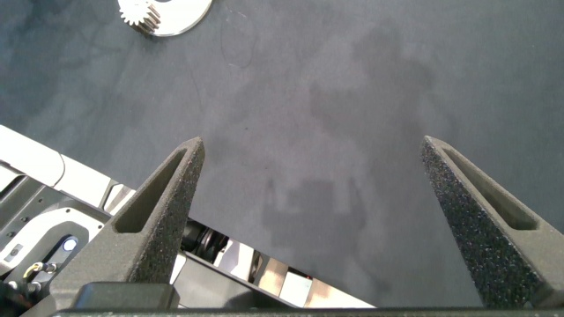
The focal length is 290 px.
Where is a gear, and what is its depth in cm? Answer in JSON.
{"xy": [139, 14], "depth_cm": 36.2}
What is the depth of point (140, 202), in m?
0.09
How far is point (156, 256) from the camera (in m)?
0.08
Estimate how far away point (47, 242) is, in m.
0.44
